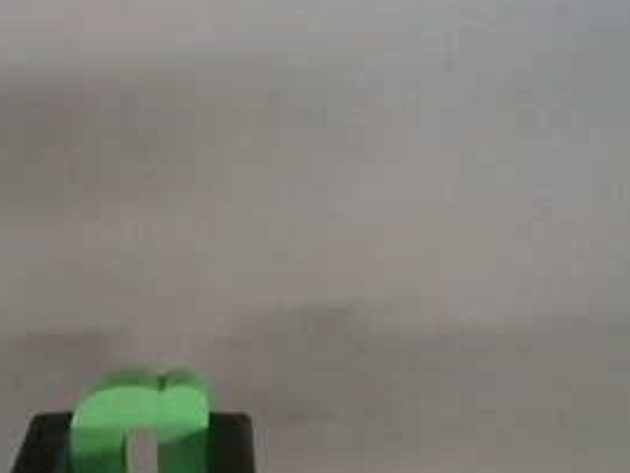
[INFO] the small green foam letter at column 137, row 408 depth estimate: 5.5 in
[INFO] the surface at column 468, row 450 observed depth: 8.5 in
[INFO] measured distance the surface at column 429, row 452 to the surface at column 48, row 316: 3.5 in
